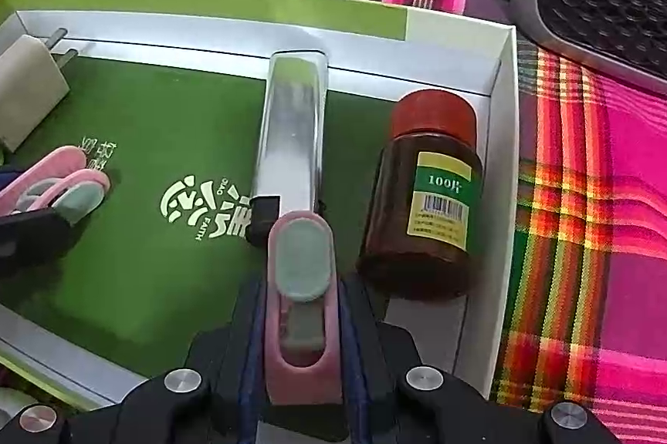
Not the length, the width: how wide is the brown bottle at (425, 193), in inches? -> 1.1 inches
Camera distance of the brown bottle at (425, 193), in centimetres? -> 11.4 centimetres
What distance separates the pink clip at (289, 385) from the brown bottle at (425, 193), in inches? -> 2.2 inches
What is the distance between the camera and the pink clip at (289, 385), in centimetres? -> 10.2 centimetres
